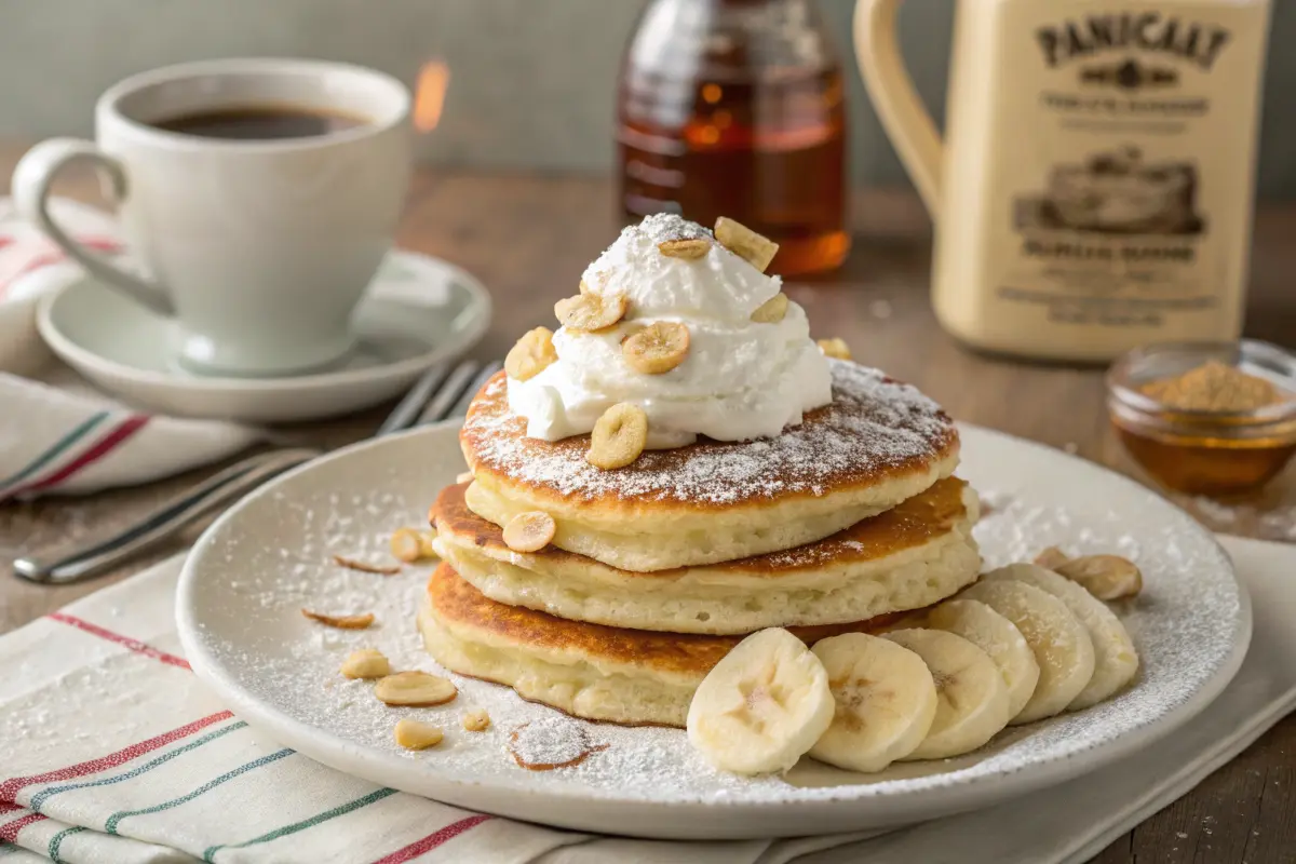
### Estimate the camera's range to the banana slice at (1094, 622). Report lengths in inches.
23.3 inches

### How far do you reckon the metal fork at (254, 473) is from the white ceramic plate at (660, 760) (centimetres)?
20.9 centimetres

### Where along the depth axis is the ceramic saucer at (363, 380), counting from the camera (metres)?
0.766 metres

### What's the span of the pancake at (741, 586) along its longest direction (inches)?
4.8 inches

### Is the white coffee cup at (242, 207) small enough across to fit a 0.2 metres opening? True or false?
true

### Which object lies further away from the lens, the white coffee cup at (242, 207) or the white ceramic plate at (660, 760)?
the white coffee cup

